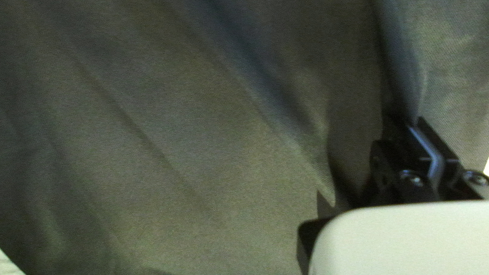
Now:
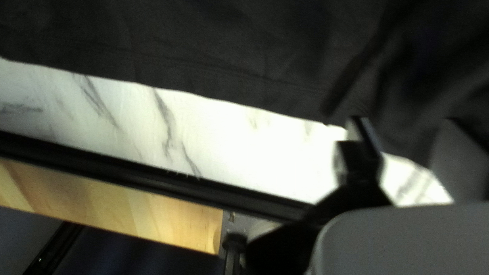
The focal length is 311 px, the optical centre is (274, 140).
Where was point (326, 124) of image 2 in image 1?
out of view
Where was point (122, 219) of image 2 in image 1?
out of view
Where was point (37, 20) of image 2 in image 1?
out of view
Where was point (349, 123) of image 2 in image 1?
on the gripper
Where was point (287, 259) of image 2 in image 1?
on the gripper
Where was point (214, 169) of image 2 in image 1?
out of view
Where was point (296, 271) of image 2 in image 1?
on the gripper
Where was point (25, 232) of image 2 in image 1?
out of view
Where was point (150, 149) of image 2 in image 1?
out of view
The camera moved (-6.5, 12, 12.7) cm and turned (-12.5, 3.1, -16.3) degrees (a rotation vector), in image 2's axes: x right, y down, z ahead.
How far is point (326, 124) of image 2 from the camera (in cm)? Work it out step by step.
Same point in image 1: out of view, so can't triangulate
Depth by eye ≈ 20.9 cm
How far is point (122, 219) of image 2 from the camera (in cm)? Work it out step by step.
Same point in image 1: out of view, so can't triangulate
Depth by eye ≈ 36.9 cm
